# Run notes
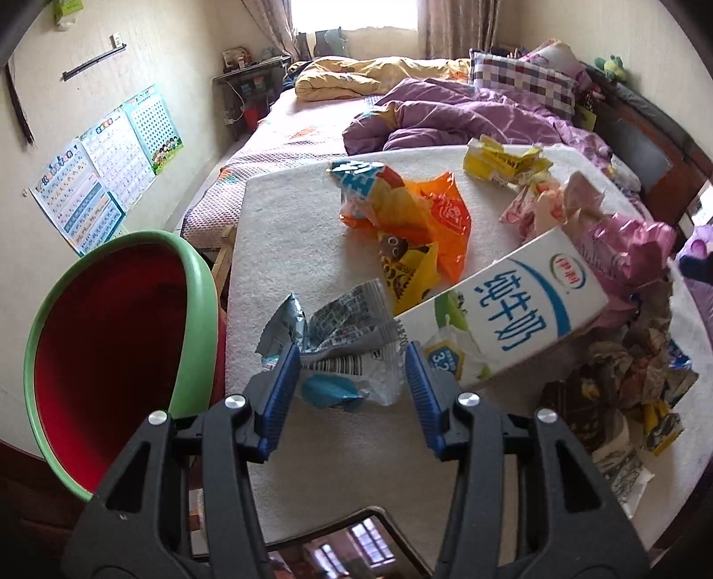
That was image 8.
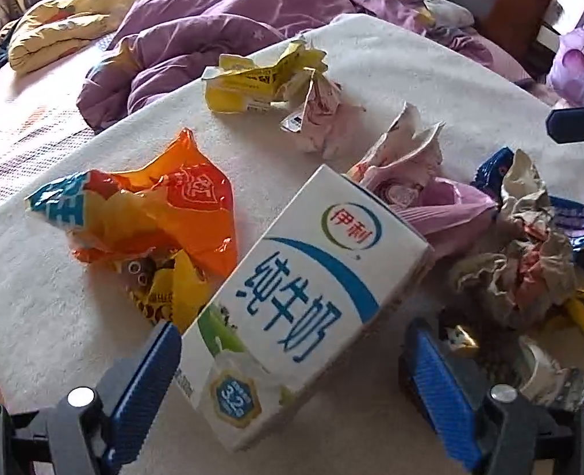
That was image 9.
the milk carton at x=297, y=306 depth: 0.12 m
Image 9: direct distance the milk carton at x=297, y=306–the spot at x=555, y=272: 0.12 m
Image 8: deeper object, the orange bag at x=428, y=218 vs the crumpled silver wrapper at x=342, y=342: the orange bag
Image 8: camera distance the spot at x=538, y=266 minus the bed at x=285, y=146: -0.94 m
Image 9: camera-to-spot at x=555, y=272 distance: 0.13 m
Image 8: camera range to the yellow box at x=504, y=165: 0.25 m
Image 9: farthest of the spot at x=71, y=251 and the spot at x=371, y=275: the spot at x=71, y=251
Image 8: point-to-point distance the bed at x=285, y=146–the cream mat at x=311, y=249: 1.02 m
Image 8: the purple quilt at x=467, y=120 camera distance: 0.66 m
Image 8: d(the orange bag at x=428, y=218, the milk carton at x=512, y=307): 0.10 m
